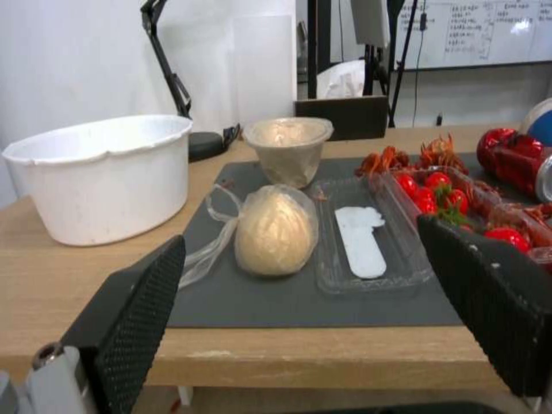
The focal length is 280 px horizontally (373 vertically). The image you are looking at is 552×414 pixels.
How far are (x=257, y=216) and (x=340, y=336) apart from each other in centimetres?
11.4

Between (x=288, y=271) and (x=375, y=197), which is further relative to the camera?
(x=375, y=197)

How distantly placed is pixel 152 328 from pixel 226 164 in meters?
0.523

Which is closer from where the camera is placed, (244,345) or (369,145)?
(244,345)

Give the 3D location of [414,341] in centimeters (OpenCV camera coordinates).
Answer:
(10.6, 7.3, 21.0)

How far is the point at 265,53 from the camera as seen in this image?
0.714 meters

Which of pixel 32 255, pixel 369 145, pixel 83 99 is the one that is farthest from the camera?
pixel 83 99

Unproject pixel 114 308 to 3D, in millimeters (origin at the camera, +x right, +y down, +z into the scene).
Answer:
(-43, 20, 76)

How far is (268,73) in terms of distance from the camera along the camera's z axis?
2.397ft

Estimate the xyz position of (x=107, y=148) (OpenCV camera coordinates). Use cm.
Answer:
(-28.5, -8.2, 47.9)

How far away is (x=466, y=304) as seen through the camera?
3.55 inches

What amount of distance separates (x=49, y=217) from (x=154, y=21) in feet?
1.568

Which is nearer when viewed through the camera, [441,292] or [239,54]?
[441,292]

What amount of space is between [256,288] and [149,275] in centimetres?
18.6

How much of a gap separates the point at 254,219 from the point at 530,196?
0.385m

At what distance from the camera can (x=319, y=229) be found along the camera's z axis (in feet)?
1.120

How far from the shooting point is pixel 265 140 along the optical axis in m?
0.516

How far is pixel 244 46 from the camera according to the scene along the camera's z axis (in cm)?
71.2

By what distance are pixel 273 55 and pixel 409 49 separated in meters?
2.056

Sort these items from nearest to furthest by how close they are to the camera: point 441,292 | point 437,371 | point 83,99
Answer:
point 437,371 → point 441,292 → point 83,99

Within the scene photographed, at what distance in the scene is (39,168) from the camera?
0.997ft

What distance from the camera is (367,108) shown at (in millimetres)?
688

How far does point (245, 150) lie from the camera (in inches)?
26.98
